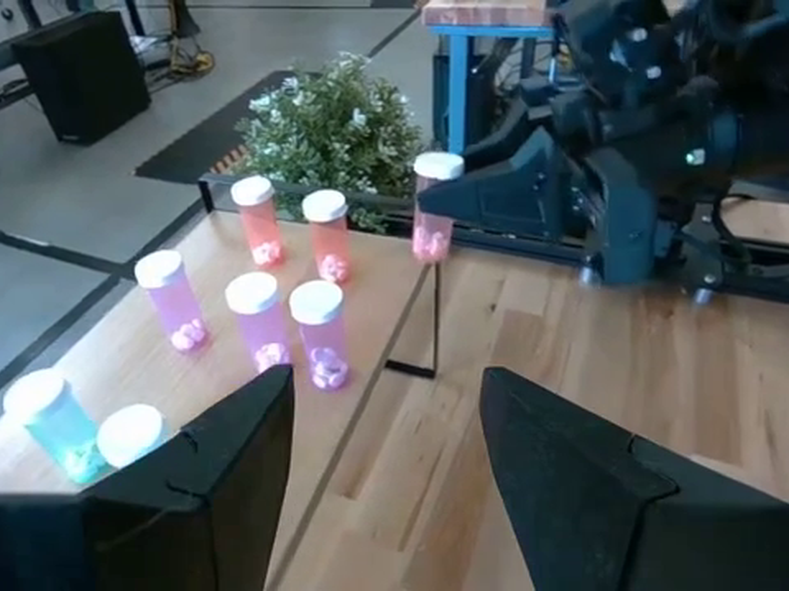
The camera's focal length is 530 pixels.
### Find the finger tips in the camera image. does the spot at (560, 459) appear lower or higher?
Lower.

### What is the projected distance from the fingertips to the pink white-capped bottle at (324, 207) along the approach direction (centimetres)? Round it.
24 centimetres.

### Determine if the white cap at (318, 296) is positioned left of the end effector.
Yes.

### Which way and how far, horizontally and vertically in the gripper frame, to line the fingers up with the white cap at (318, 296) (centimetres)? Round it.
3 centimetres to the left, 3 centimetres down.

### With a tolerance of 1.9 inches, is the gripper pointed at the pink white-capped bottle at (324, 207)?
Yes.

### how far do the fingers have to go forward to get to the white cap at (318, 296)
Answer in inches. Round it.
6 inches.

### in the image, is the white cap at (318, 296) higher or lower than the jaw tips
Higher.

